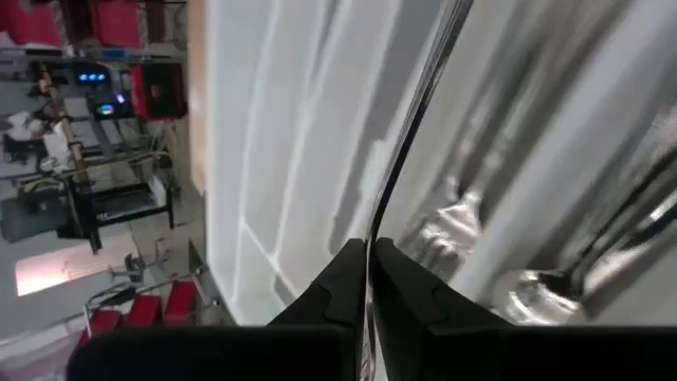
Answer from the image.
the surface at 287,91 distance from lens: 240 millimeters.
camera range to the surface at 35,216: 3373 millimeters.
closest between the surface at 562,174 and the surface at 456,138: The surface at 562,174.
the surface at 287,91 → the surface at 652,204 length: 204 millimeters.
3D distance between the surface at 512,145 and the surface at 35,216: 4495 millimeters.
